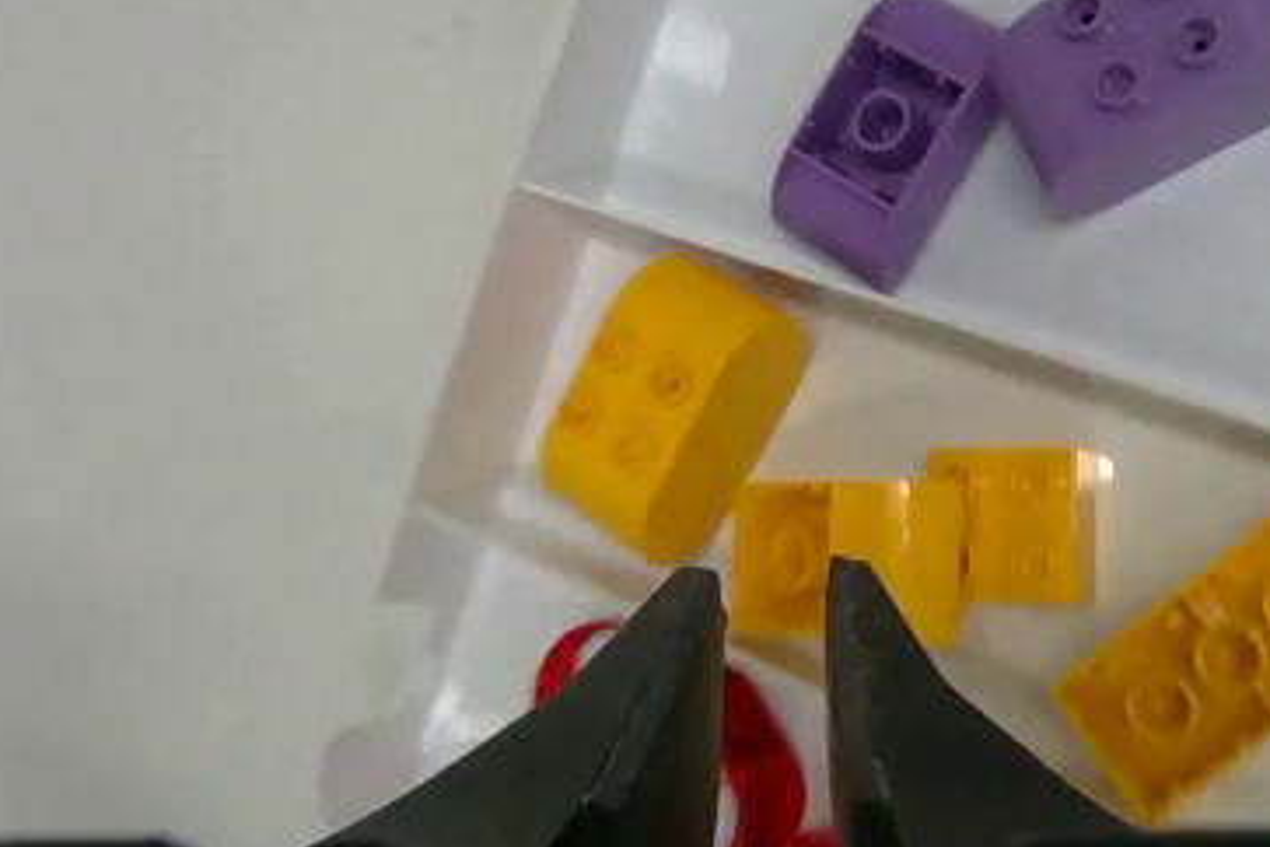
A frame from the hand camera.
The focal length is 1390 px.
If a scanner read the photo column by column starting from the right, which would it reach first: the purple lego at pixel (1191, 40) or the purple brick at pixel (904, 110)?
the purple lego

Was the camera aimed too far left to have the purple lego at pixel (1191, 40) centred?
yes

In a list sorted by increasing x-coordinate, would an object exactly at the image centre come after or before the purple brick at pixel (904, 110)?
before

